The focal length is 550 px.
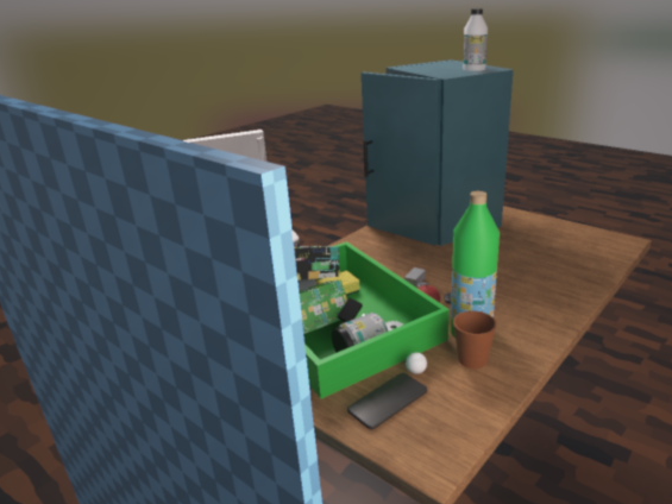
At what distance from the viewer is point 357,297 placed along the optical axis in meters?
1.293

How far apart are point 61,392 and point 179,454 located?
14.91 inches

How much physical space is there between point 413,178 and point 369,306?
0.414m

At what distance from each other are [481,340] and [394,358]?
17.3 cm

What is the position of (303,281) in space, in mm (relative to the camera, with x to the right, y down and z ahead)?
(-71, 67, 1265)

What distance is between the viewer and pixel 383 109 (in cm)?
145.9

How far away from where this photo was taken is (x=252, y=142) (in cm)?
256.1

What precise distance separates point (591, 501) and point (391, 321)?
39.67 inches

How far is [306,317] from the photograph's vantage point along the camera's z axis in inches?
44.43

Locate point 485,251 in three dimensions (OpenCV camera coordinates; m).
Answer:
(0.283, -0.001, 1.010)

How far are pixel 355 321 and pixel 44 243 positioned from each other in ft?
1.818

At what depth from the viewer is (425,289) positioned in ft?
3.942

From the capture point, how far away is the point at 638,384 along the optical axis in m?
2.063

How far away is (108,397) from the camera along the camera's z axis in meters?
0.773

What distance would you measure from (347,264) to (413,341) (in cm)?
39.1

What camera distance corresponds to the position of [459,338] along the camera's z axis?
101.2 centimetres

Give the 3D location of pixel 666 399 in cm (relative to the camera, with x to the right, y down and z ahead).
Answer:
(125.7, 56.4, 197.5)

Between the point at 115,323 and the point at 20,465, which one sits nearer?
the point at 115,323

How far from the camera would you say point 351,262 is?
138.9cm
